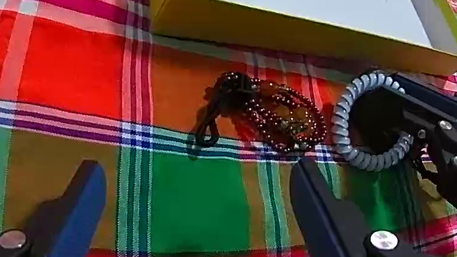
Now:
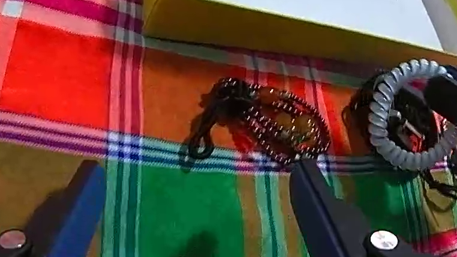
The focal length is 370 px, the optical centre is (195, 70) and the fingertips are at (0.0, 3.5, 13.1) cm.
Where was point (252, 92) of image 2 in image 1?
[253, 85]
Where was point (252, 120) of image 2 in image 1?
[254, 112]
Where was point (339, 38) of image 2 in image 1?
[334, 36]
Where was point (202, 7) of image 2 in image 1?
[207, 6]
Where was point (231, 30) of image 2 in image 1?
[233, 29]
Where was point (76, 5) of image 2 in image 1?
[87, 4]
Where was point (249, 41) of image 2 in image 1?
[250, 38]
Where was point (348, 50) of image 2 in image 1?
[342, 47]
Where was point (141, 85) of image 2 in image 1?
[150, 79]
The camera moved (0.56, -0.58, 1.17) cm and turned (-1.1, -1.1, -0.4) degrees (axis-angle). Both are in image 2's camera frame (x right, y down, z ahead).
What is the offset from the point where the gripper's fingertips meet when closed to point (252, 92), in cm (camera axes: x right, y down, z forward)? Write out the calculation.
In image 1: (253, 85)
Lens distortion: small
Without the rotation = (253, 85) rotated by (1.1, 1.1, 0.4) degrees = (260, 78)
Parallax in y = 78 - 92 = -14 px
Pixels from centre = 78 - 70 = 8 px
Depth = (focal length · move down - pixels from centre · move ahead) / parallax = (370 · (-0.58) - 8 · 1.17) / (-14) = (-214.6 - 9.36) / (-14) = -223.96 / (-14) = 16.0 cm
Right of the camera = (x - centre x) · depth / focal length = (252 - 195) · 16.0 / 370 = 2.5 cm
Down from the camera = (y - centre y) · depth / focal length = (92 - 70) · 16.0 / 370 = 1.0 cm
Offset = (right, down, depth) - fingertips = (2.5, 1.0, 16.0) - (0.0, 3.5, 13.1) = (2.5, -2.5, 2.9) cm
Between the fingers? no
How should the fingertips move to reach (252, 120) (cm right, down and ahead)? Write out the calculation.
In image 1: (254, 112)
Lens distortion: small
Without the rotation = (254, 112) rotated by (1.1, 1.1, 0.4) degrees = (261, 105)
Parallax in y = 105 - 120 = -15 px
Pixels from centre = 105 - 70 = 35 px
Depth = (focal length · move down - pixels from centre · move ahead) / parallax = (370 · (-0.58) - 35 · 1.17) / (-15) = (-214.6 - 40.95) / (-15) = -255.55 / (-15) = 17.0 cm
Right of the camera = (x - centre x) · depth / focal length = (252 - 195) · 17.0 / 370 = 2.6 cm
Down from the camera = (y - centre y) · depth / focal length = (120 - 70) · 17.0 / 370 = 2.3 cm
Offset = (right, down, depth) - fingertips = (2.6, 2.3, 17.0) - (0.0, 3.5, 13.1) = (2.6, -1.2, 3.9) cm
Between the fingers? no
